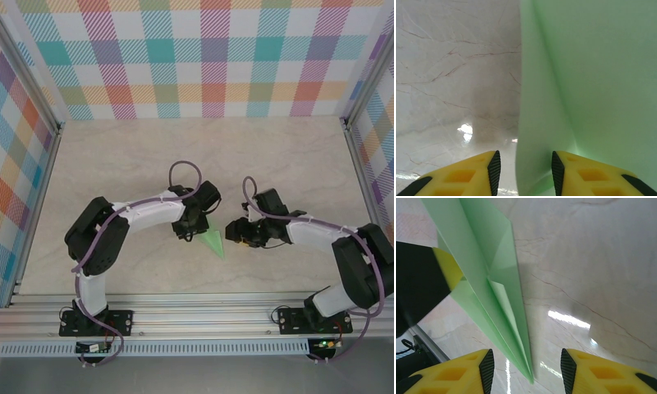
Input: Which way should I jog the tool to line it up with the plane near (x=497, y=300), left or right?
A) left
B) right
Output: A
Input: How far is the plane near (x=497, y=300) displaced vertically from the end effector's aim, in the end effector frame? No need to be exact.
Output: up by 4 mm
Input: How far does the arm still need to advance before the fingertips are even with the plane near (x=497, y=300)?
A) 63 mm
B) 35 mm
C) 113 mm
Output: A
